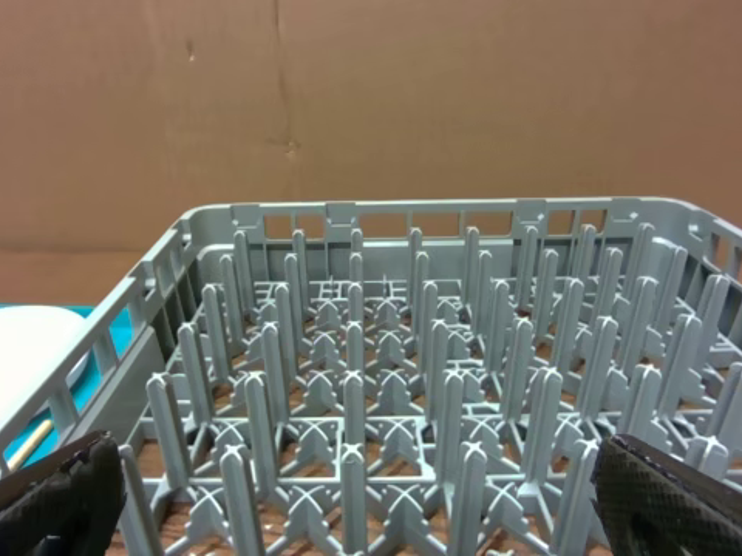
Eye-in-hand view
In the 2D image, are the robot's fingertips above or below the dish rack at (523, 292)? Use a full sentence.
The robot's fingertips appear below the dish rack at (523, 292) in the 2D image.
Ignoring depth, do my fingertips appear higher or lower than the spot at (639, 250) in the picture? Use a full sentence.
The fingertips are lower in the picture.
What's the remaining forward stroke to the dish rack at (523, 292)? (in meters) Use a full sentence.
Depth-wise, along the approach, the dish rack at (523, 292) lies in front of the fingers by 0.376m.
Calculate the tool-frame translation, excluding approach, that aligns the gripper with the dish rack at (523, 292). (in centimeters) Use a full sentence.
The alignment correction needed for the dish rack at (523, 292) in the tool frame is 16.1cm right and 15.1cm down.
